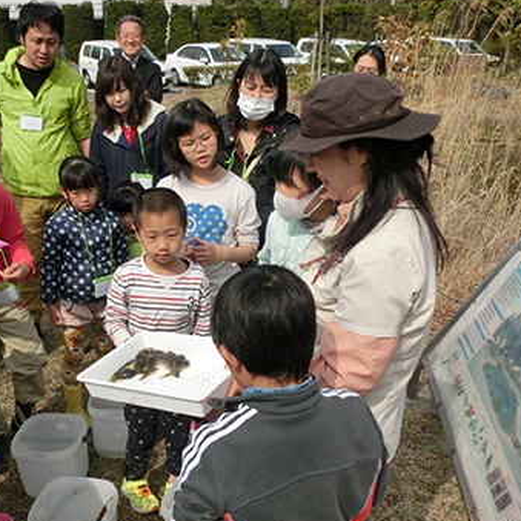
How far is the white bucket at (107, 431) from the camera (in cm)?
283.0
